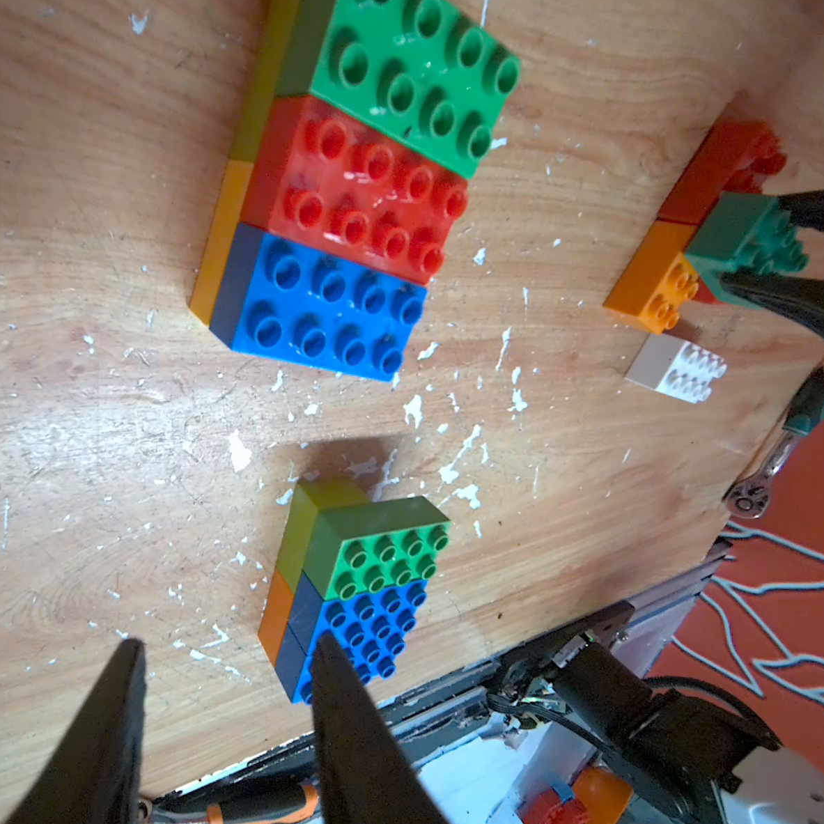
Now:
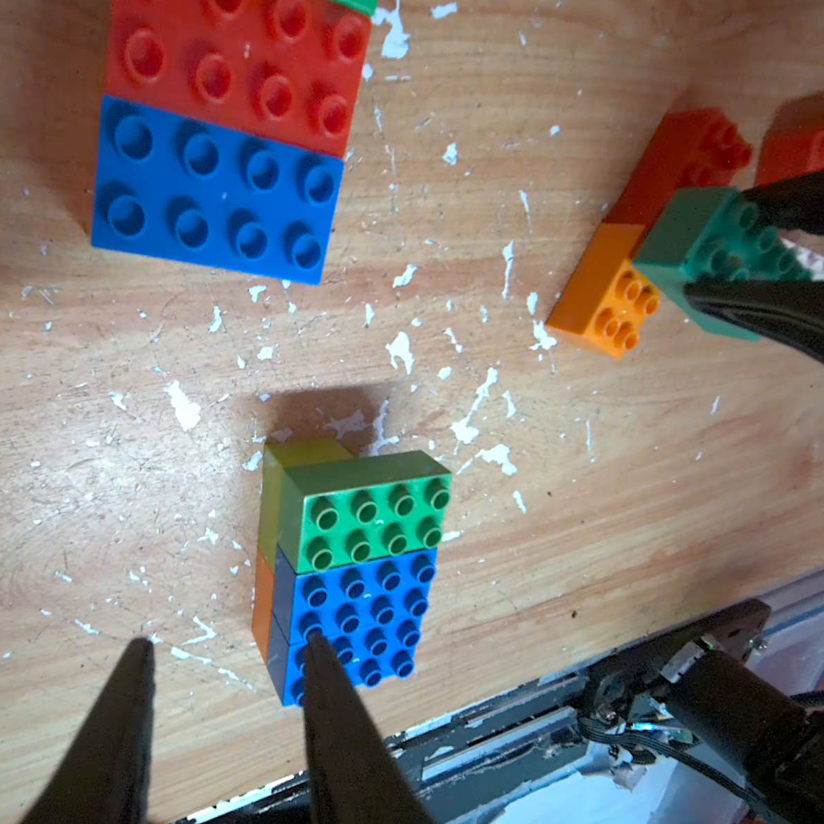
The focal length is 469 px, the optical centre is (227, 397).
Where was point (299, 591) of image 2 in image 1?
[323, 614]
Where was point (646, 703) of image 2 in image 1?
[538, 683]
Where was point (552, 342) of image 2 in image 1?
[524, 405]
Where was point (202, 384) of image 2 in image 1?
[256, 433]
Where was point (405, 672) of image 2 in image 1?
[388, 674]
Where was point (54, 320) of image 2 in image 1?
[147, 377]
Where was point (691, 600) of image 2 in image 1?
[582, 603]
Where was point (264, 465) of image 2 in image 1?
[293, 501]
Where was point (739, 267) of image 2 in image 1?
moved
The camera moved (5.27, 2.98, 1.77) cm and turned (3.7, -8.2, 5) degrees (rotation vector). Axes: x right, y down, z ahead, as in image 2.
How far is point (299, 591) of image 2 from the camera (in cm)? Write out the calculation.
In image 1: (323, 614)
Lens distortion: small, but non-square pixels can throw off triangulation
Estimated depth ~ 17.6 cm
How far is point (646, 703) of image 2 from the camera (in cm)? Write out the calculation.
In image 1: (538, 683)
Lens distortion: small, but non-square pixels can throw off triangulation
Estimated depth ~ 37.1 cm
